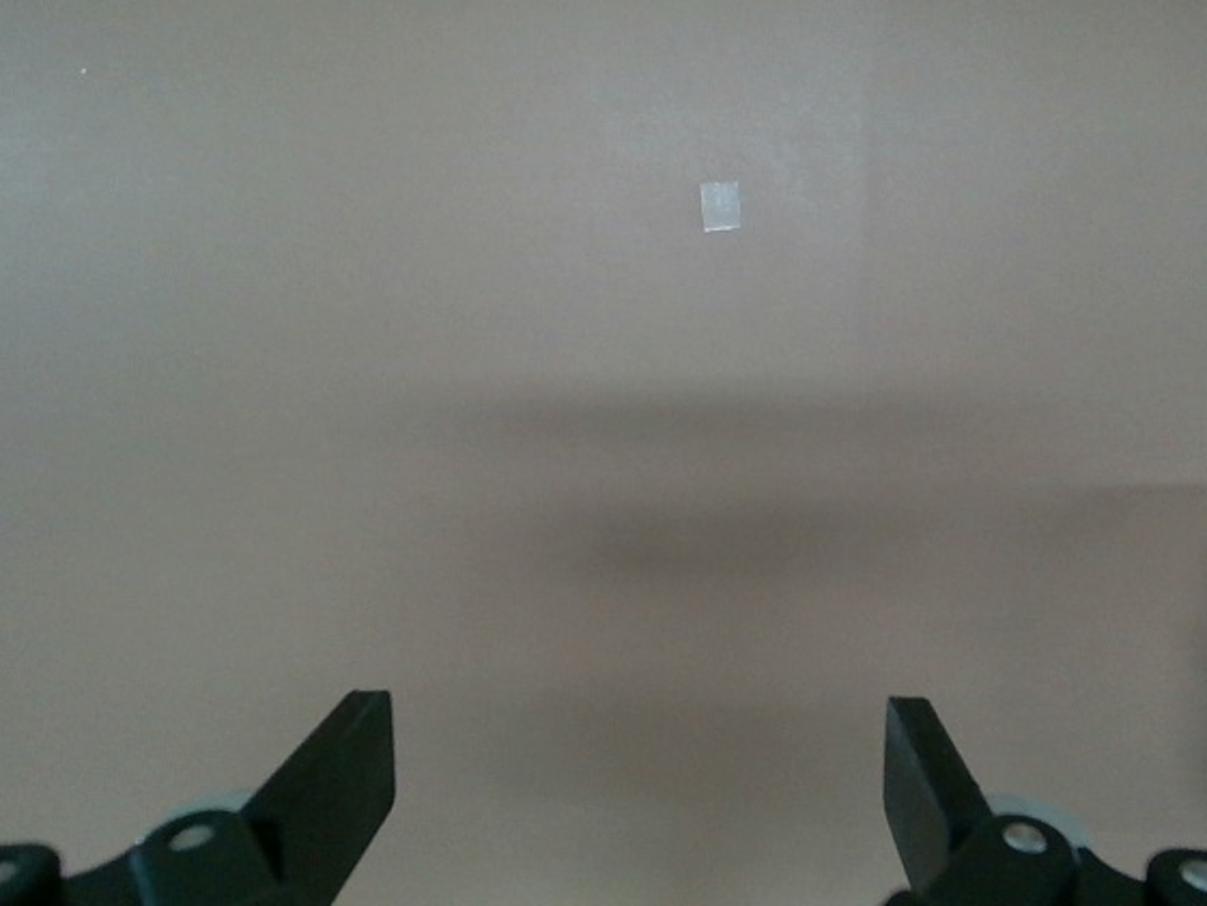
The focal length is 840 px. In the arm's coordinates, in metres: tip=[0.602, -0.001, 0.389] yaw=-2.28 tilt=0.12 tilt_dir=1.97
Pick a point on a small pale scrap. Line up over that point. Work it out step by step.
Small pale scrap: pixel (719, 194)
Where the gripper would land: (711, 376)
Error right in the image ≈ 0.008 m
Error up in the image ≈ 0.117 m
Image right, in the arm's axes = (cos(yaw), sin(yaw)) = (cos(-2.28), sin(-2.28)) = (-0.651, -0.759)
Image up, in the arm's axes = (-sin(yaw), cos(yaw)) = (0.759, -0.651)
Move = error right · image right + error up · image up = 0.008 · (-0.651, -0.759) + 0.117 · (0.759, -0.651) = (0.084, -0.082) m
Goal = tip + move = (0.602, -0.001) + (0.084, -0.082) = (0.686, -0.083) m
Distance to move = √(0.084² + (-0.082)²) = 0.117 m
Lined up before moving (within 0.02 m)? 0.117 ≥ 0.02, so no
